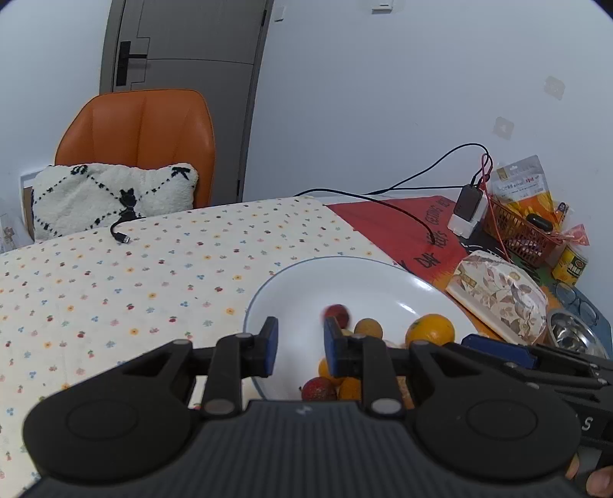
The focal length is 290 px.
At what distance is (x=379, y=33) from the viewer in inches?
30.50

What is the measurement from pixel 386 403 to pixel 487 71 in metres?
0.887

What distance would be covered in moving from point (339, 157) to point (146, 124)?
0.742 meters

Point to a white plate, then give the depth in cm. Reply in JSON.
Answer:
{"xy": [368, 280], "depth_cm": 28.6}

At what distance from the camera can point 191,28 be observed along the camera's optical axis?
1045 mm

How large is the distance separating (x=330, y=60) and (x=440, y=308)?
1143mm

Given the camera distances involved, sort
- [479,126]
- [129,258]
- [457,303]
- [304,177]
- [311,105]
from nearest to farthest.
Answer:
[129,258], [457,303], [479,126], [311,105], [304,177]

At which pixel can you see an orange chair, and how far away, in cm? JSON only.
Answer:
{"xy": [142, 142], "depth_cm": 66.7}

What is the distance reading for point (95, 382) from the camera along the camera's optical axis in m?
0.055

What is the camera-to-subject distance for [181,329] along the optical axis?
22.4 cm

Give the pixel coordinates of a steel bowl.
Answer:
(575, 337)

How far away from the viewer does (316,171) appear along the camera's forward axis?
123.4 cm

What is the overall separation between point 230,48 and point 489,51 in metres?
1.317

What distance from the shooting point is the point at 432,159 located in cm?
79.1

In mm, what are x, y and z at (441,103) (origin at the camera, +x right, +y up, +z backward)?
(421, 462, -703)

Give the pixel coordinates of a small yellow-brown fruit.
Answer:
(368, 328)

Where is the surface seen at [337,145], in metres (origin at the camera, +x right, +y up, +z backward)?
(0.141, 0.448, -1.095)

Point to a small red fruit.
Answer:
(337, 315)

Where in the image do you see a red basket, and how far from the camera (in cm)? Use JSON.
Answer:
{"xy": [517, 230], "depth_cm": 50.5}

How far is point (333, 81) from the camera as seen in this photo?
3.350 ft

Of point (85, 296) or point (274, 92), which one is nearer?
point (85, 296)

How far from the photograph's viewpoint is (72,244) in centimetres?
27.9

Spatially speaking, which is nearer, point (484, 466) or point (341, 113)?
point (484, 466)
